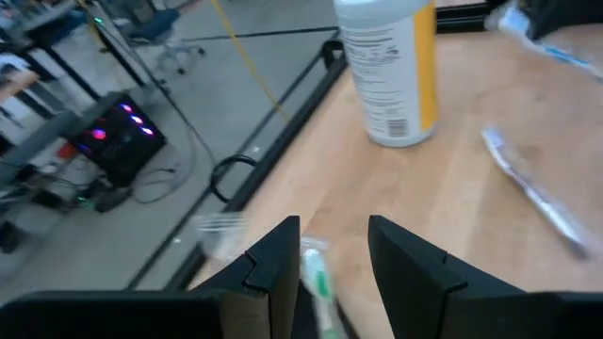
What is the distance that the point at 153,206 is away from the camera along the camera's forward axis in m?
1.932

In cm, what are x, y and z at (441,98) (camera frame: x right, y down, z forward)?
(21.8, -11.8, 48.2)

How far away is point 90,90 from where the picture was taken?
2.447 m

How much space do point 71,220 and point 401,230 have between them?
2.679 m

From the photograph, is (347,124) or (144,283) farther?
(144,283)

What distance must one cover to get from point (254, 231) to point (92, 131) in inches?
81.25

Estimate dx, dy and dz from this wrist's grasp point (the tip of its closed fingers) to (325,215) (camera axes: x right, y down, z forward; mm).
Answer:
(19, 38, 301)

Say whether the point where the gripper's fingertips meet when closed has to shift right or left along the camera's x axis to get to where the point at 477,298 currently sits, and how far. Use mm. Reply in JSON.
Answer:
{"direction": "right", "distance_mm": 19}

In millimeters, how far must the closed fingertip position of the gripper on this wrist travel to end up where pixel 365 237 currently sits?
274

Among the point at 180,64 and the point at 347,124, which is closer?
the point at 347,124

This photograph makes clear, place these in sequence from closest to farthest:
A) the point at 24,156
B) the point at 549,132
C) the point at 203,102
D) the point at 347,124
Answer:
the point at 549,132
the point at 347,124
the point at 24,156
the point at 203,102

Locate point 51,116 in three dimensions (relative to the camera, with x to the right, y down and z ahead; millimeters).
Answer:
(-1784, -397, 2131)

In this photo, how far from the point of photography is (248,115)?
2.267 meters

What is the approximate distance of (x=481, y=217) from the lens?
33.6 cm

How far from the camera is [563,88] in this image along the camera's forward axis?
1.358 feet

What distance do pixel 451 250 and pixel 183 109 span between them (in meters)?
2.730

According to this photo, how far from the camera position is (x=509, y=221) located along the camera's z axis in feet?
1.060

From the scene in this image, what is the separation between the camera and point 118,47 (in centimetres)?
282.0

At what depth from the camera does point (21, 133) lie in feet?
6.744

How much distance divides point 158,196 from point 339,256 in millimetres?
1904

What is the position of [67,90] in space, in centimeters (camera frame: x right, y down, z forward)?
(-217.2, -75.0, 277.0)

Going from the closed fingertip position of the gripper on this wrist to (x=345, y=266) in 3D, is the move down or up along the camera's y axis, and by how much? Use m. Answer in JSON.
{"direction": "down", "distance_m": 0.089}

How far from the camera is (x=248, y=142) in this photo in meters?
1.966

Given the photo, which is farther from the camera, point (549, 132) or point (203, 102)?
point (203, 102)

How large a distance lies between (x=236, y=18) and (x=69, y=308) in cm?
435.5

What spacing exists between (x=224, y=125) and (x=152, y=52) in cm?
193.2

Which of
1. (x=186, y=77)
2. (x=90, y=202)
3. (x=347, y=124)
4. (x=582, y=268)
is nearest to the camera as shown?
(x=582, y=268)
